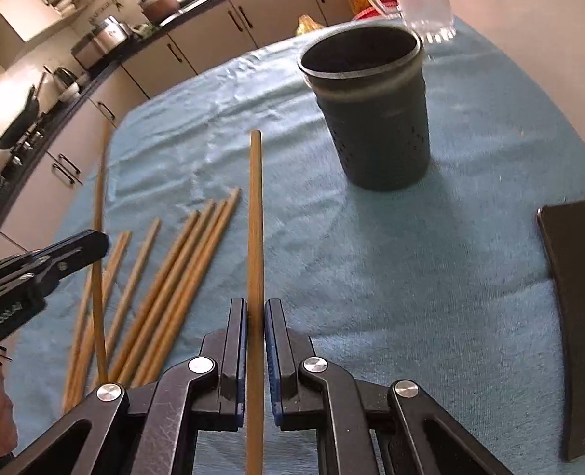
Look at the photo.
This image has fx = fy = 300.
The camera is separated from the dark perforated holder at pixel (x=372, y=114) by 16cm.
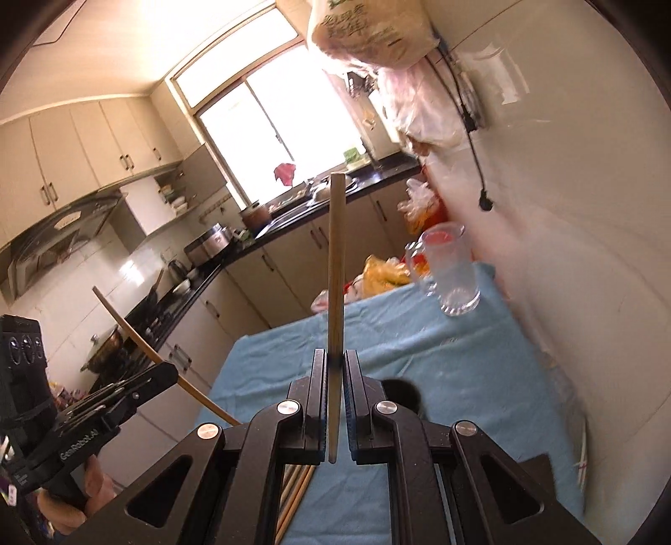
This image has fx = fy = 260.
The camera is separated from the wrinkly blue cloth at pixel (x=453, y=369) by 35cm.
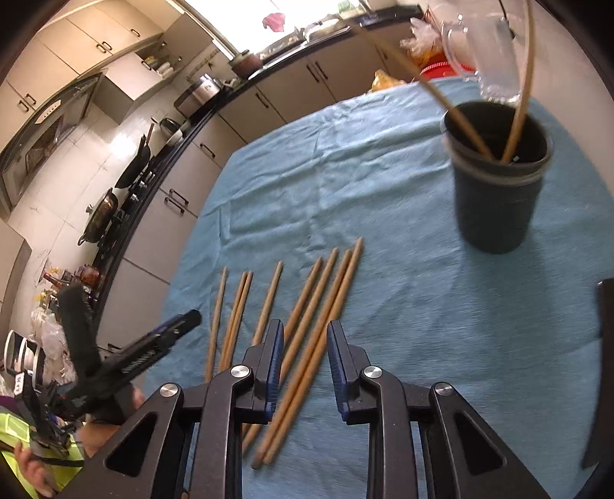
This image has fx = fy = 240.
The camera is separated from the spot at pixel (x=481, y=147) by 12cm.
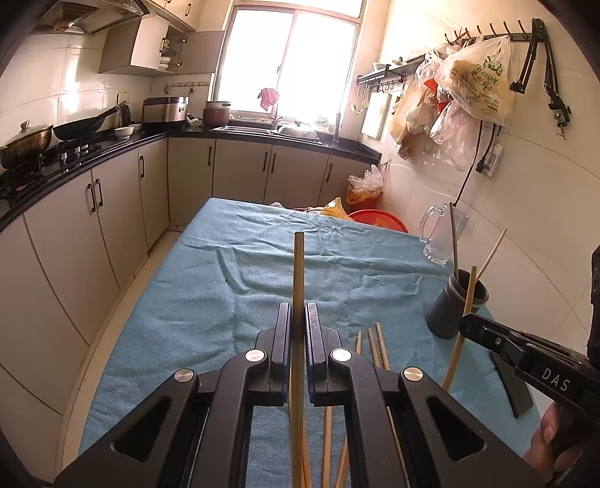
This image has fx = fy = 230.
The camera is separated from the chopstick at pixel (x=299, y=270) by 13cm.
